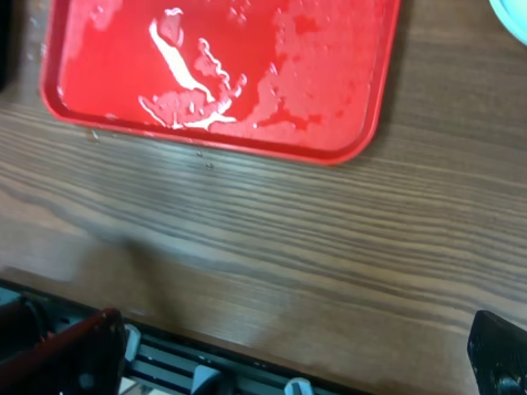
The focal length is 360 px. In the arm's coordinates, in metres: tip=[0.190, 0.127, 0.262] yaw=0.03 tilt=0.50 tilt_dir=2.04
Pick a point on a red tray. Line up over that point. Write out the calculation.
Red tray: at (237, 73)
Where the gripper would land: (359, 235)
Offset right in the picture ≈ -0.129 m
Offset up in the picture ≈ 0.171 m
Picture right, in the arm's axes = (cos(yaw), sin(yaw)) = (cos(0.03), sin(0.03)) = (1.000, 0.030)
Picture up, in the arm's axes = (-sin(yaw), cos(yaw)) = (-0.030, 1.000)
Move = offset right × picture right + offset up × picture up = -0.129 × (1.000, 0.030) + 0.171 × (-0.030, 1.000) = (-0.134, 0.167) m
New position = tip + move = (0.190, 0.127) + (-0.134, 0.167) = (0.056, 0.294) m
Length of the move = √((-0.134)² + 0.167²) = 0.214 m
Lined up to begin with (within 0.02 m)? 0.214 ≥ 0.02, so no
